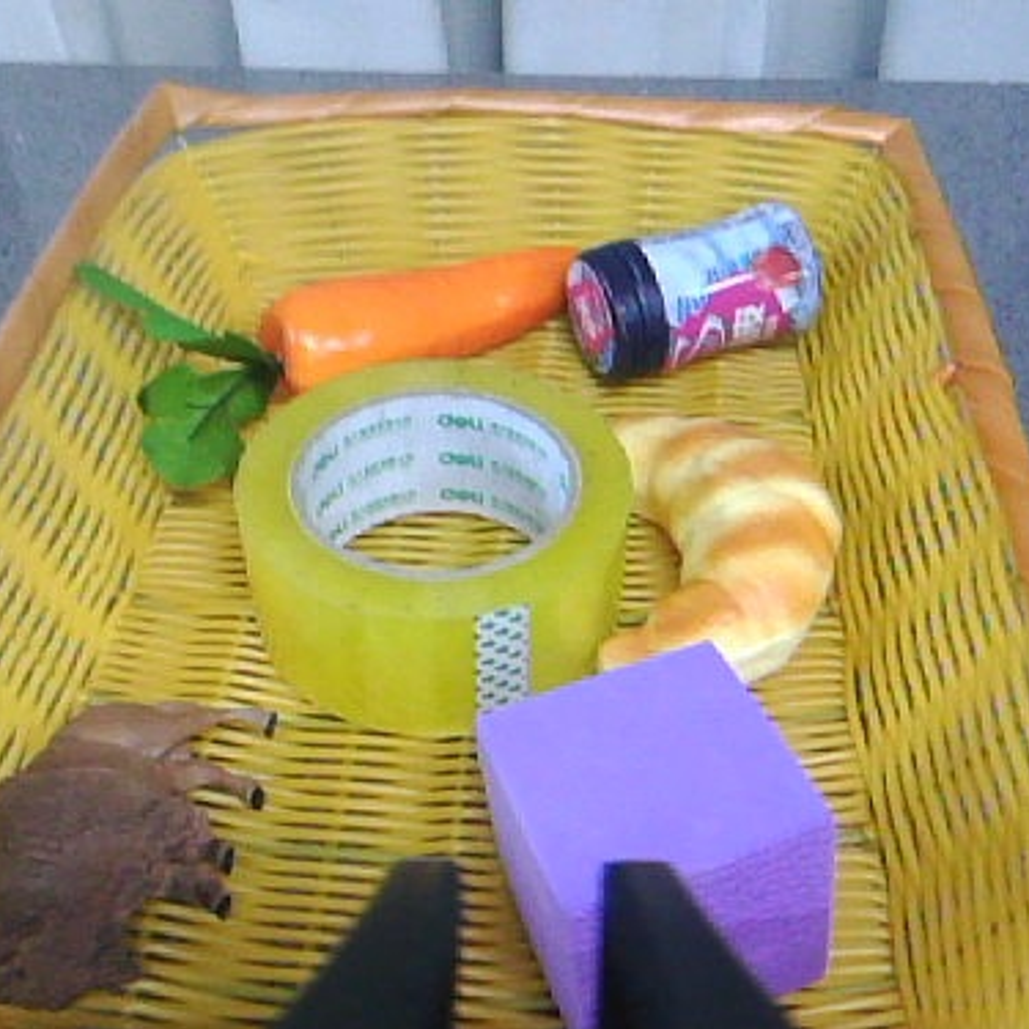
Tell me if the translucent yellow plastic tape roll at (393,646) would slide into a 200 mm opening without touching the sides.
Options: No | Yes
Yes

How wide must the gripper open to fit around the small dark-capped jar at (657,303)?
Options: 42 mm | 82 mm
42 mm

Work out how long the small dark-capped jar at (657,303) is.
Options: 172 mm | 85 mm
85 mm

